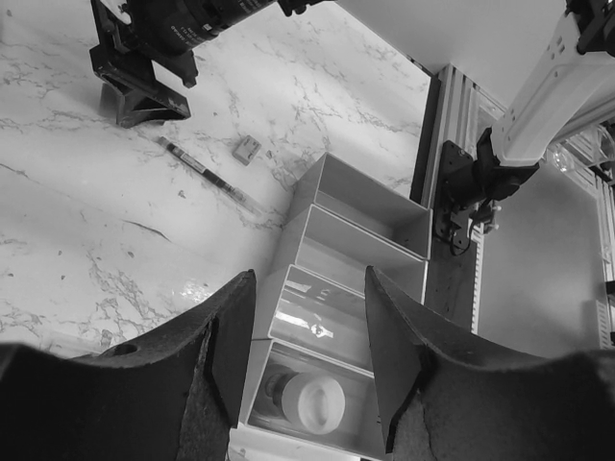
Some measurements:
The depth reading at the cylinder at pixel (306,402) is 0.279 metres.
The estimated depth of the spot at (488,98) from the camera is 0.805 metres.
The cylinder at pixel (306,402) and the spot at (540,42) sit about 0.767 metres from each other.
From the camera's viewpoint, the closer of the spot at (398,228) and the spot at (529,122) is the spot at (529,122).
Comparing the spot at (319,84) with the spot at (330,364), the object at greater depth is the spot at (319,84).
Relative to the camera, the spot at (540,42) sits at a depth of 0.696 metres.
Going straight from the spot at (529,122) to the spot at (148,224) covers 0.440 metres.
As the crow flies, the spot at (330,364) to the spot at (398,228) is 0.238 metres.
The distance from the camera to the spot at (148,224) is 0.387 metres.
